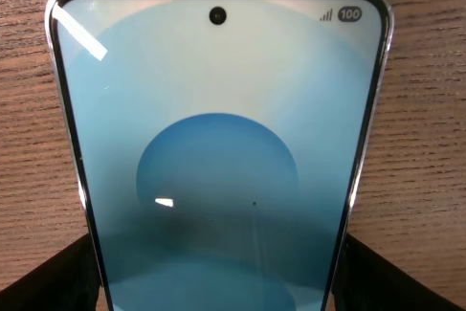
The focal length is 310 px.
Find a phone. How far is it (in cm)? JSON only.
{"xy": [219, 76], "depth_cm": 6.7}
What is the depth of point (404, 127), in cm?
8.4
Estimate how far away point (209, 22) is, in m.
0.063
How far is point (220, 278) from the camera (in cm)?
9.1
